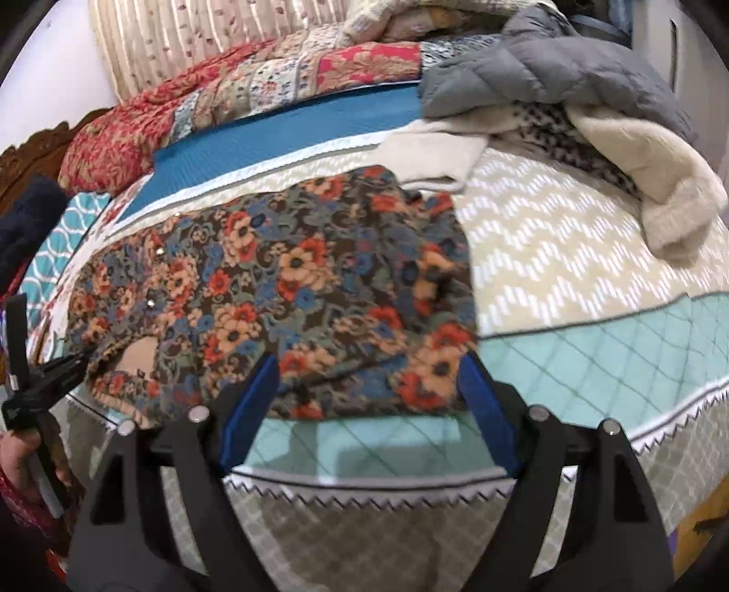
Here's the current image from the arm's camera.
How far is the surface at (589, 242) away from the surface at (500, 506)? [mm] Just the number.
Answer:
207
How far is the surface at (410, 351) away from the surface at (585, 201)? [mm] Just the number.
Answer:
235
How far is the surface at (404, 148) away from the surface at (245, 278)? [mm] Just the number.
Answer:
234
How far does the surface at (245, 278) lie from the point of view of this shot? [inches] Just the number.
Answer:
7.3
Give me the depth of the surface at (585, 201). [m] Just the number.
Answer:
0.208
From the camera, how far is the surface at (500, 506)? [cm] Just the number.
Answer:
10.2
